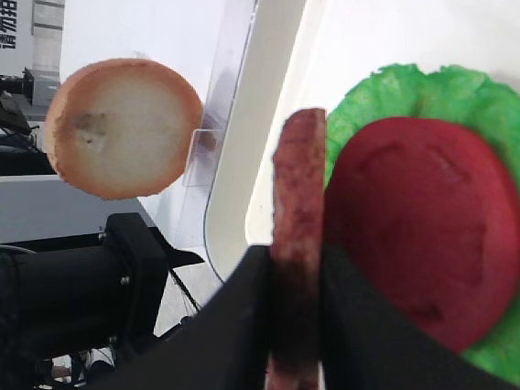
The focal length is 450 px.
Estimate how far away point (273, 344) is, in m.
0.11
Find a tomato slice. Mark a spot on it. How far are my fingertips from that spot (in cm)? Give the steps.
Where the fingertips would meet: at (293, 274), depth: about 12.2 cm
Tomato slice: at (424, 203), depth: about 14.7 cm
Forward = object depth - fingertip depth = 14.7 - 12.2 = 2.5 cm
Right of the fingertips: about 4.3 cm
Down from the fingertips: about -1.8 cm
Distance = sqrt(forward^2 + right^2 + down^2) = sqrt(2.5^2 + 4.3^2 + (-1.8)^2) = 5.3 cm
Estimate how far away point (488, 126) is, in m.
0.14
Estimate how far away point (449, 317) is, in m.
0.14
